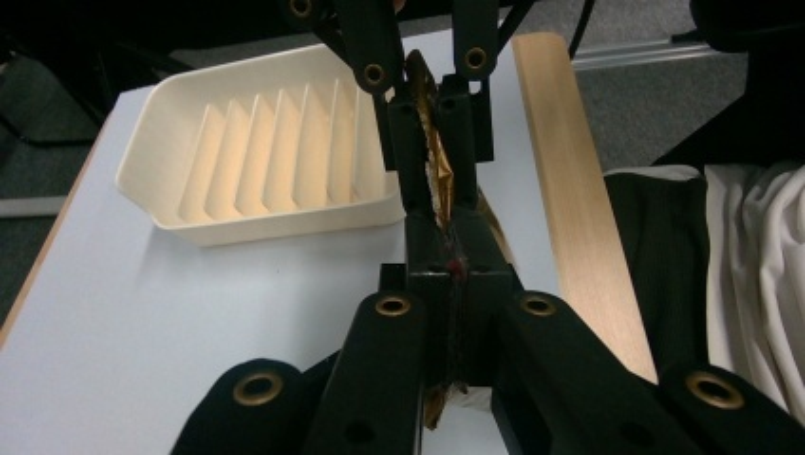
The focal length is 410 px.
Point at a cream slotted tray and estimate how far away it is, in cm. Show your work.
Pixel: (253, 165)
Edges: (233, 64), (268, 237)
Span in the image = sqrt((268 - 233)**2 + (237 - 64)**2) = 177 px
Physical span ~ 16.0 cm
Depth = focal length * physical span / span in the image = 410 * 16.0 / 177 = 37.1 cm
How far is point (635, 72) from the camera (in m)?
1.19
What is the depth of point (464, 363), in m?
0.08
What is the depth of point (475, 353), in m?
0.08
